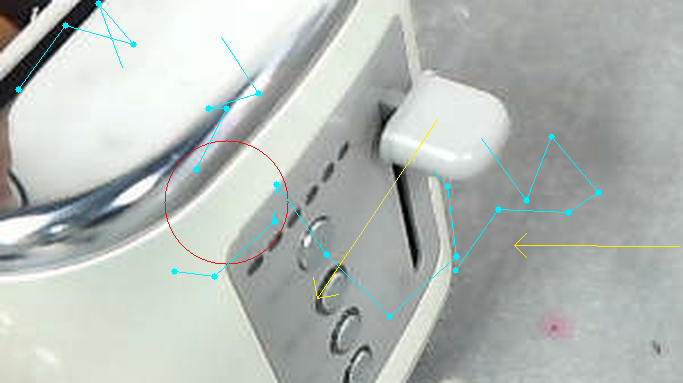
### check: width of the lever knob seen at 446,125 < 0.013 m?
No

